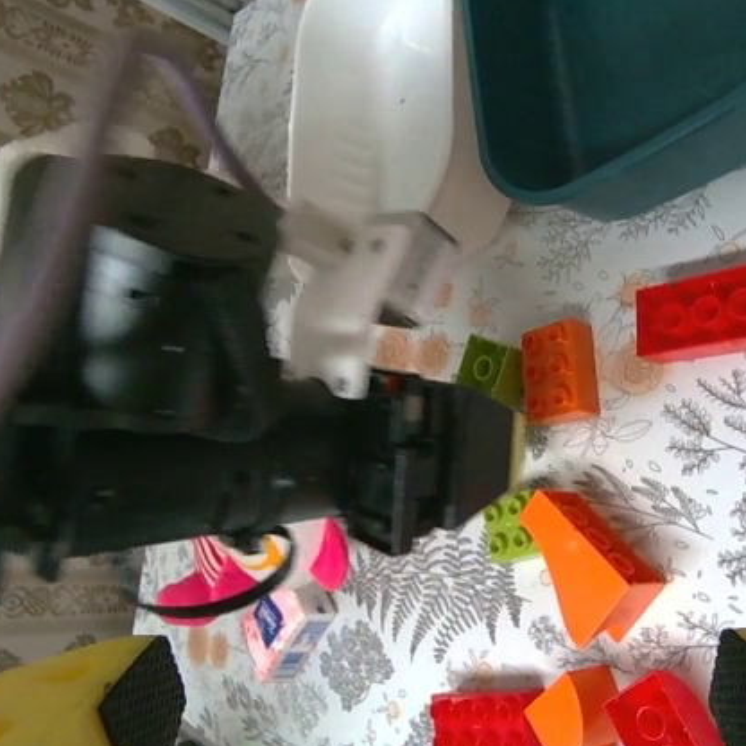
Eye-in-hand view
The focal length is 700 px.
Advance the TCP 10 cm along its approach direction: would it remain short of the orange brick @ 560,361?
1: Yes 2: No
=> 1
Camera view: the orange brick @ 560,361 left or right of the gripper?
1: right 2: left
=> 1
how much further does the gripper need to advance to be level with the green brick @ 492,366
1: 27.6 cm 2: 52.2 cm 3: 14.6 cm 4: 7.7 cm
=> 1
left or right of the jaws: the green brick @ 492,366
1: right 2: left
=> 1
